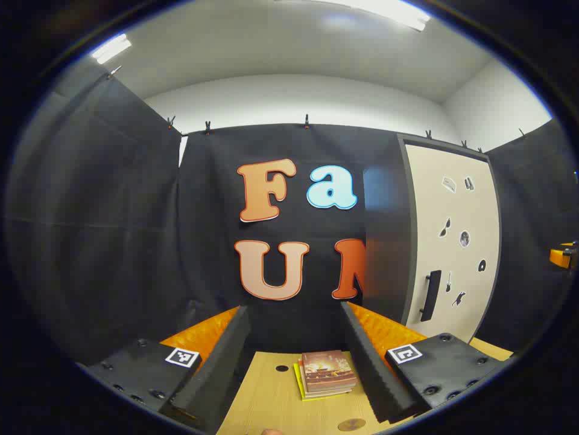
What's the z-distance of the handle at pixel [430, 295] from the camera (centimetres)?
The camera is 30.1 cm from the handle at pixel [430, 295].
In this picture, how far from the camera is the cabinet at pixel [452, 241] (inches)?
It's about 12.9 in away.
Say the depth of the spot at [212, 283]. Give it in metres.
Roughly 0.866 m from the viewpoint.
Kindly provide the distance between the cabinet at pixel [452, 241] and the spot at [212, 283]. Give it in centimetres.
About 98.7 cm, straight-line.
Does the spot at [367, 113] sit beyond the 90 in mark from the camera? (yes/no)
No.
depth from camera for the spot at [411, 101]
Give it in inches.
Close to 53.9 in.
